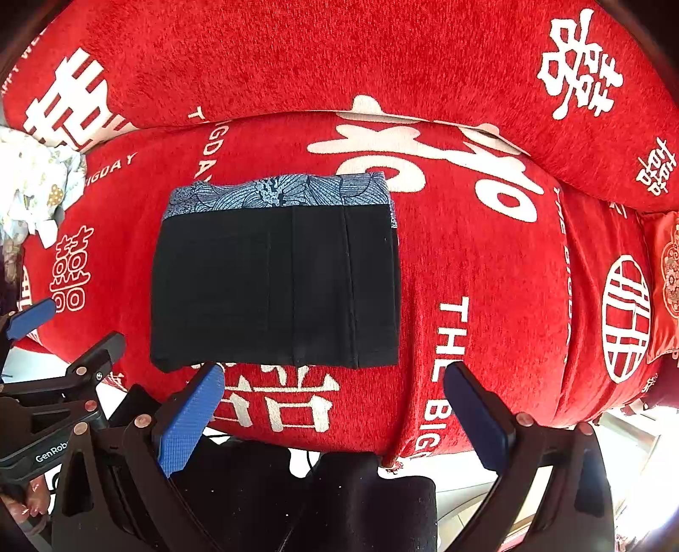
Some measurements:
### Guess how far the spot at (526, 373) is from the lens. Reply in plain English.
The spot at (526, 373) has a depth from the camera of 27.6 centimetres.

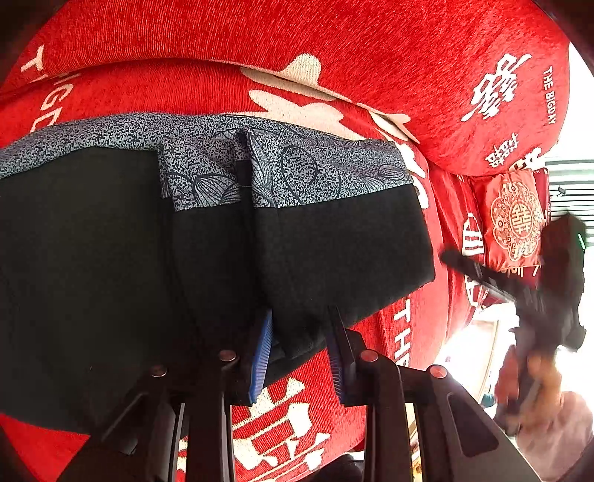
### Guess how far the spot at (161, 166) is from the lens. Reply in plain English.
The spot at (161, 166) has a depth from the camera of 11.8 centimetres.

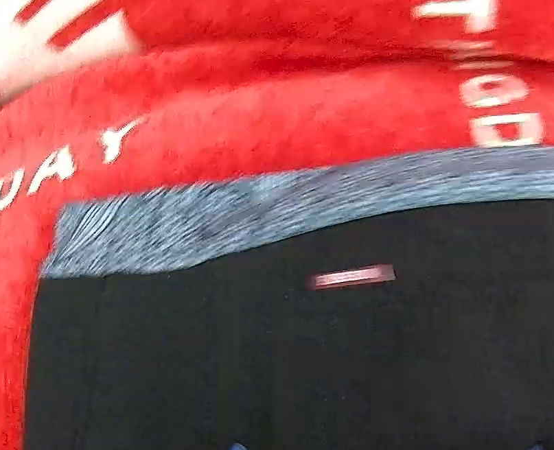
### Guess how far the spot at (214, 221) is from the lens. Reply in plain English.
The spot at (214, 221) has a depth from the camera of 19.4 centimetres.

